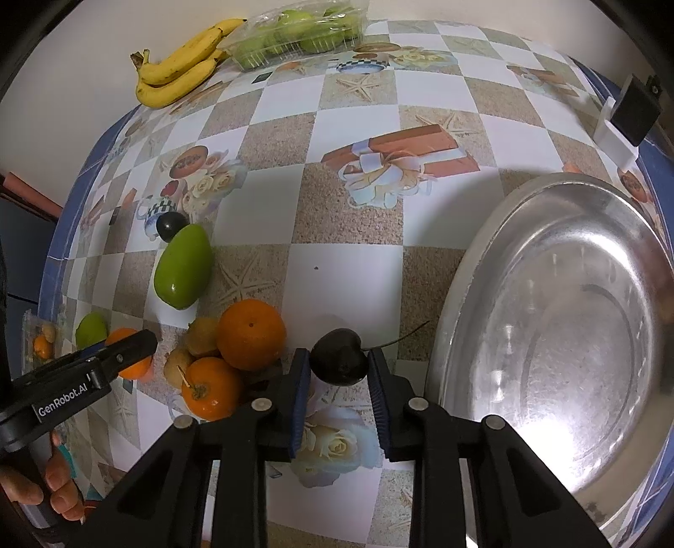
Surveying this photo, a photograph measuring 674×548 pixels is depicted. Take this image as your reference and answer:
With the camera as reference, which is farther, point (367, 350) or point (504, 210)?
point (367, 350)

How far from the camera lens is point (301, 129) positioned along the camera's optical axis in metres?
0.18

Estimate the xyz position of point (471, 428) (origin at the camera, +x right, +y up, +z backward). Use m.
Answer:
(0.044, -0.045, -0.067)

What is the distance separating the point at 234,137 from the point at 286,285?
0.16m

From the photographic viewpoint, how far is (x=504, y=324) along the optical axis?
0.12 meters

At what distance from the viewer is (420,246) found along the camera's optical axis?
0.451 feet

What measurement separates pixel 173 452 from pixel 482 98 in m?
0.29

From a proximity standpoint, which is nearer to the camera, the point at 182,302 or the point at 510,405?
the point at 510,405

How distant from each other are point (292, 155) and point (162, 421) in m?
0.23

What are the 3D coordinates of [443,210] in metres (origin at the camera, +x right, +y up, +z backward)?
(0.064, 0.047, -0.139)

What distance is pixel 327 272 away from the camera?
14.7cm

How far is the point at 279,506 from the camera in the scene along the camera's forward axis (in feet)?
0.39

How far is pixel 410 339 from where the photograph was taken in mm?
128

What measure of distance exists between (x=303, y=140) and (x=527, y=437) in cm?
25.1

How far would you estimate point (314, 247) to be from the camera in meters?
0.15

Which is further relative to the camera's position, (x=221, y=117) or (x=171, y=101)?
(x=171, y=101)

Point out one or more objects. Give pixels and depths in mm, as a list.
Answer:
- steel bowl [463, 274]: 98 mm
- mango [183, 265]: 138 mm
- dark cherry [339, 356]: 117 mm

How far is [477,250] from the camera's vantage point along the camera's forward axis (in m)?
0.10
